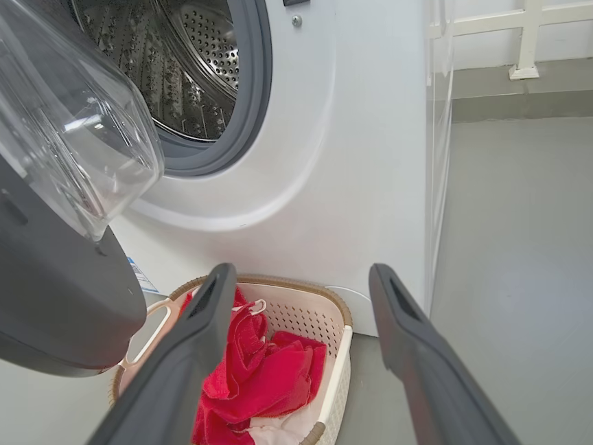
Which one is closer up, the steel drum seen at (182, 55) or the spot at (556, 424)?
The spot at (556, 424)

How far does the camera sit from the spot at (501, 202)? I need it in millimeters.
758 mm

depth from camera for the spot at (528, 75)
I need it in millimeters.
1043 mm

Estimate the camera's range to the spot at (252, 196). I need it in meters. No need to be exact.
0.45 m

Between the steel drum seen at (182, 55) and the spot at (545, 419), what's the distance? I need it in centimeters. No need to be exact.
92 cm

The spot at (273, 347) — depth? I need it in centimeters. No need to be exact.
47 cm

